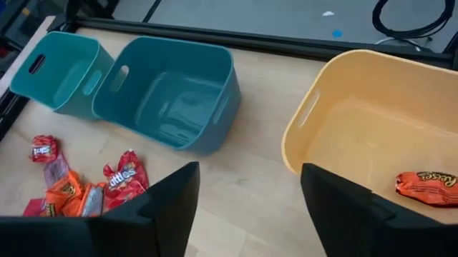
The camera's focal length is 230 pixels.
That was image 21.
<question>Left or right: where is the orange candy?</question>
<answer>right</answer>
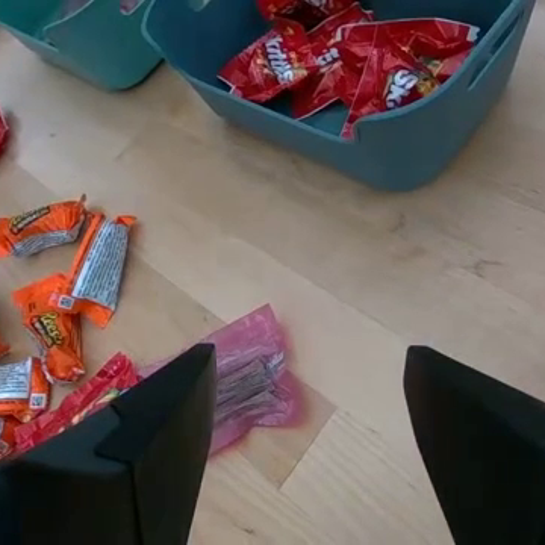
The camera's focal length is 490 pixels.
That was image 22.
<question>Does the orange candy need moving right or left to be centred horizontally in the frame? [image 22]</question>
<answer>right</answer>
